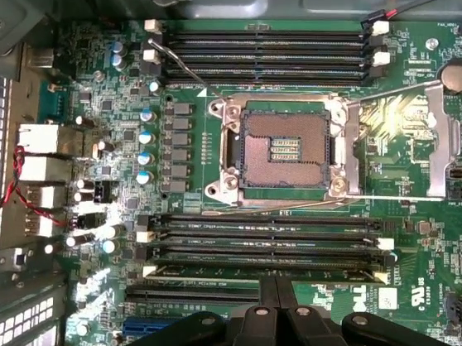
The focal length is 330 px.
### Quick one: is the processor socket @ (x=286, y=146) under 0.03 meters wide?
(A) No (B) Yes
(A) No

